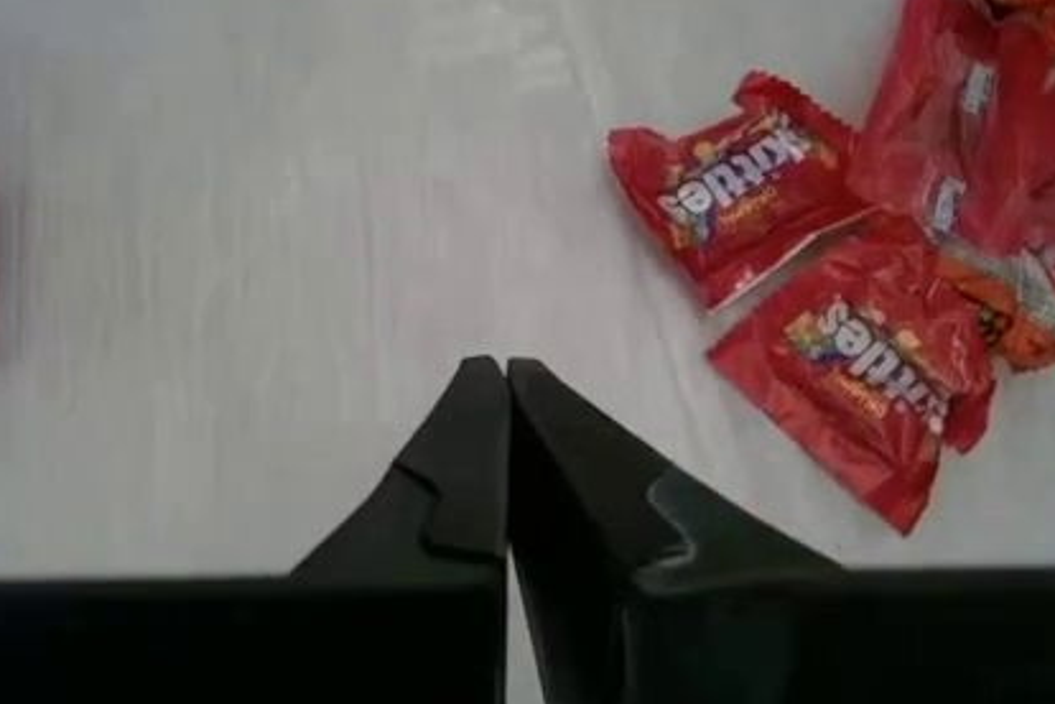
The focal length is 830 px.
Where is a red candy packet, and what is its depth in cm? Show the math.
Position in the image: (735, 190)
Edges: (649, 230), (829, 113)
Size in the image = sqrt((829 - 649)**2 + (230 - 113)**2) = 215 px
True size ~ 6.6 cm
Depth = focal length * true size / size in the image = 830 * 6.6 / 215 = 25.5 cm
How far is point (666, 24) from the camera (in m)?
0.310
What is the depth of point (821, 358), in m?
0.255
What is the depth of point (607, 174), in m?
0.294
